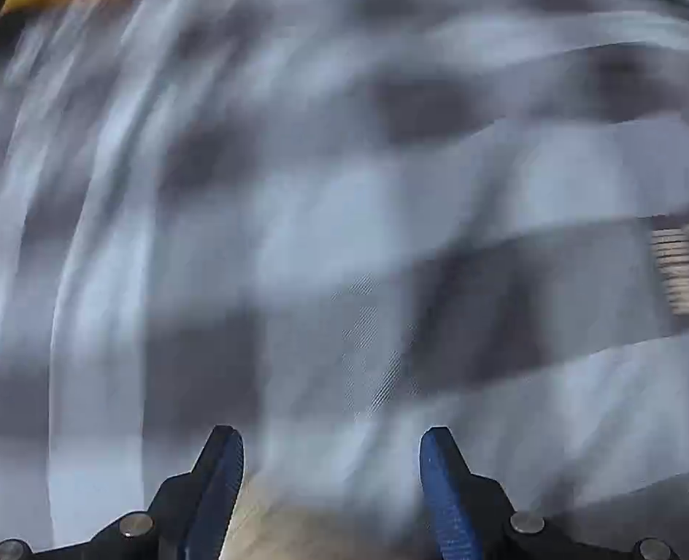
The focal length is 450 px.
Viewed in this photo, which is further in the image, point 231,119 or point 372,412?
point 231,119

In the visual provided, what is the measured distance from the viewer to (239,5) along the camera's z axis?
1.269 ft

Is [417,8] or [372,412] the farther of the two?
[417,8]

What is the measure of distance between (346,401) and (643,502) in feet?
0.554

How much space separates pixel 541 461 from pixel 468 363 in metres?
0.063

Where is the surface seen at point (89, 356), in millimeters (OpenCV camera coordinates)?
(-174, 49, 267)

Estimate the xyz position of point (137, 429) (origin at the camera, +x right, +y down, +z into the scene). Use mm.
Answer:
(-125, 89, 240)

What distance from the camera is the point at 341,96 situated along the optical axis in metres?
0.315

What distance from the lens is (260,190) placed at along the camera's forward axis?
291 mm

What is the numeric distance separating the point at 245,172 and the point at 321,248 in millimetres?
86

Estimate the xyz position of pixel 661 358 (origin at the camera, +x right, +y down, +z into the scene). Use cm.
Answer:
(17.5, 3.8, 19.9)

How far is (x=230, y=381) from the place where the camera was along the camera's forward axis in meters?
0.242

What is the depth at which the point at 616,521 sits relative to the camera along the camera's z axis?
0.170m

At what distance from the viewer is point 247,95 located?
33.3 centimetres

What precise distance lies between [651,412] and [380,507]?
15.1 centimetres

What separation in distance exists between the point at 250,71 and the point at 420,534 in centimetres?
35.6

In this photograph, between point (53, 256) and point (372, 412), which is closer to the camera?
point (372, 412)

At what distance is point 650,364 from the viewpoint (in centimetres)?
19.9

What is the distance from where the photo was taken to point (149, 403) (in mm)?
245

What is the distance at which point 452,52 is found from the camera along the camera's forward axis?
31.8 centimetres

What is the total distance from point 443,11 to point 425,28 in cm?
3.2
